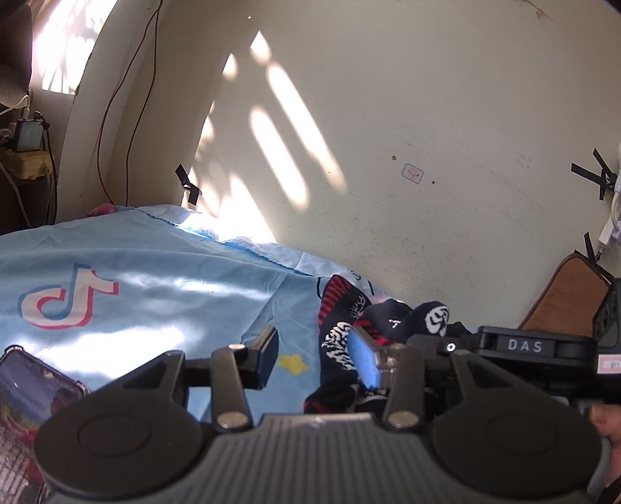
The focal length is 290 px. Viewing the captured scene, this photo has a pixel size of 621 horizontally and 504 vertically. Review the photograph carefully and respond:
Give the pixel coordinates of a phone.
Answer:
[27, 392]

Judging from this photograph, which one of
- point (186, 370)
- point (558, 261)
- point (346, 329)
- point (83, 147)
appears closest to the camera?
point (186, 370)

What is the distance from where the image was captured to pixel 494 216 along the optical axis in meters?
0.457

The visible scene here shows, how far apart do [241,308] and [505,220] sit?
47.8cm

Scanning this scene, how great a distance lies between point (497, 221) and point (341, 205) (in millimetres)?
293

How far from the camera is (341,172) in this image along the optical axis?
46.5cm

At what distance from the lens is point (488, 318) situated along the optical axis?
0.519m

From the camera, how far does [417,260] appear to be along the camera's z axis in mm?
500

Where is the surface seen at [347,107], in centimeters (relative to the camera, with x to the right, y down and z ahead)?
(5.0, -26.2, 42.7)

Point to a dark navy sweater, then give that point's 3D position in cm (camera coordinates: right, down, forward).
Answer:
[342, 310], at (2.7, 4.9, 31.5)

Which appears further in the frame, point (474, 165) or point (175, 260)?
point (474, 165)

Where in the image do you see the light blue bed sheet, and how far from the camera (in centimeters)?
[155, 271], 28.0 centimeters

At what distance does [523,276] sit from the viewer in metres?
0.483

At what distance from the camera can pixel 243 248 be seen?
0.441 metres

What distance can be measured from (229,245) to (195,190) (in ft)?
0.499

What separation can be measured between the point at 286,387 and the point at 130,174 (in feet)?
1.746

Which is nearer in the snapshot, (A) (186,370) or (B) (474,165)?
(A) (186,370)

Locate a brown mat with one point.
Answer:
(567, 295)

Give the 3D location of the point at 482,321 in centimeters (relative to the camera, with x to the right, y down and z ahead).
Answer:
(33.9, 11.5, 52.3)

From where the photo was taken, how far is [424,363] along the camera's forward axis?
0.090 meters

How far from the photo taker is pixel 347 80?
410 mm
